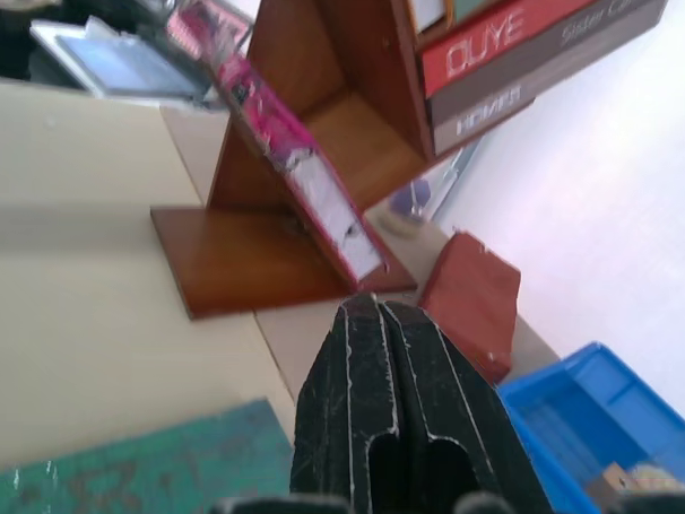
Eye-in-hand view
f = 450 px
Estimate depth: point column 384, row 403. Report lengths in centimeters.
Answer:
6.1
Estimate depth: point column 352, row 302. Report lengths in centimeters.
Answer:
8.4
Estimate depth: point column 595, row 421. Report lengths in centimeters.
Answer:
51.4
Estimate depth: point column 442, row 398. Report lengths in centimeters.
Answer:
6.3
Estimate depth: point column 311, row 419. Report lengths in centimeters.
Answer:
6.3
